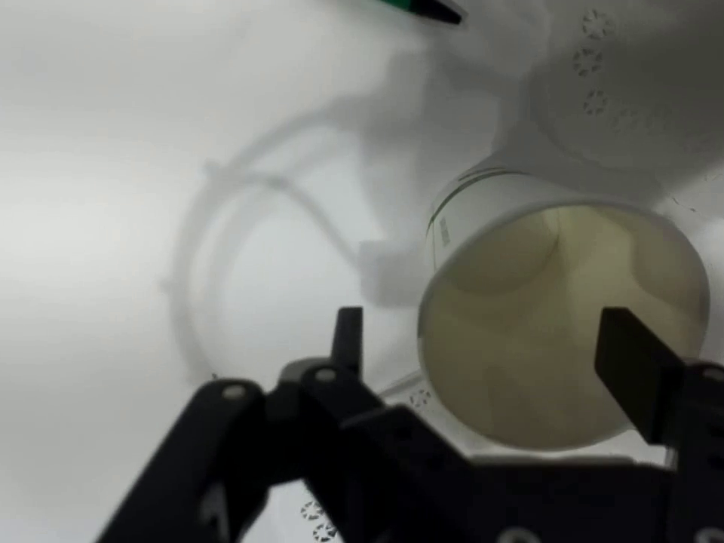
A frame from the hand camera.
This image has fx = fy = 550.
Query: The spot at pixel <420, 284> vs the spot at pixel <210, 44>: is the first one farther from the camera? Yes or no?
Result: Yes
Query: Distance of the spot at pixel <32, 178> from the lens in m?
Result: It's roughly 0.254 m from the lens.
Query: What distance separates the spot at pixel <345, 233> from the camera in m?
Result: Maybe 0.267 m.
